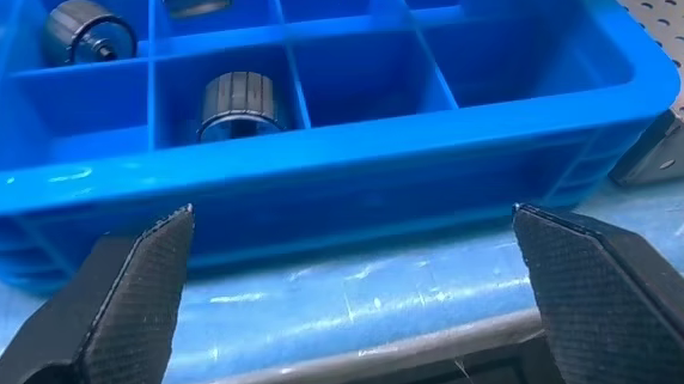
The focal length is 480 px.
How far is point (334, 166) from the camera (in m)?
0.126
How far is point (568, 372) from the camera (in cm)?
8.4
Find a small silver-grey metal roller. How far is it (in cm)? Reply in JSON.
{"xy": [242, 104], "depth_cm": 16.7}
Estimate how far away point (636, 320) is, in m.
0.068
